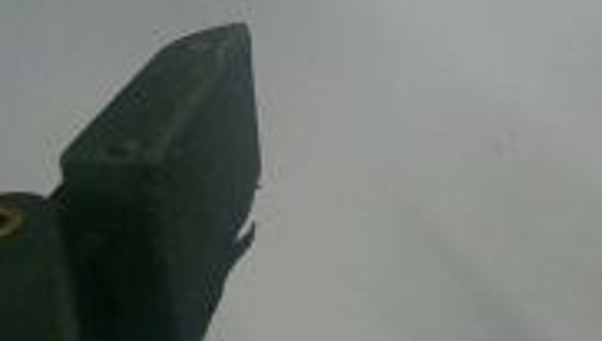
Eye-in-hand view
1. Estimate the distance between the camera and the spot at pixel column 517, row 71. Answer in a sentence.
The distance between the lens and the spot at pixel column 517, row 71 is 8.2 inches.
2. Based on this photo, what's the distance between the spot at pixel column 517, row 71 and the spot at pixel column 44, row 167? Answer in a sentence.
The distance from the spot at pixel column 517, row 71 to the spot at pixel column 44, row 167 is 5.7 inches.
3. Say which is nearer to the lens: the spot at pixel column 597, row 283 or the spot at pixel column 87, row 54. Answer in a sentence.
Comparing the spot at pixel column 597, row 283 and the spot at pixel column 87, row 54, the smaller distance from the camera belongs to the spot at pixel column 597, row 283.
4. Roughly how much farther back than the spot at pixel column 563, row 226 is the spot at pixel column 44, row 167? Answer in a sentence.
The camera's distance to the spot at pixel column 44, row 167 is greater than its distance to the spot at pixel column 563, row 226 by 2.0 inches.
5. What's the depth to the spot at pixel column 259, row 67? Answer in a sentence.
From where the picture was taken, the spot at pixel column 259, row 67 is about 9.1 inches away.
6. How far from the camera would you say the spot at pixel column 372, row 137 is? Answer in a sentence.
From where the picture was taken, the spot at pixel column 372, row 137 is about 8.3 inches away.
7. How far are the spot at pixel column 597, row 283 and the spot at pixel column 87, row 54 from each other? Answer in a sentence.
The vector from the spot at pixel column 597, row 283 to the spot at pixel column 87, row 54 has a length of 6.9 inches.
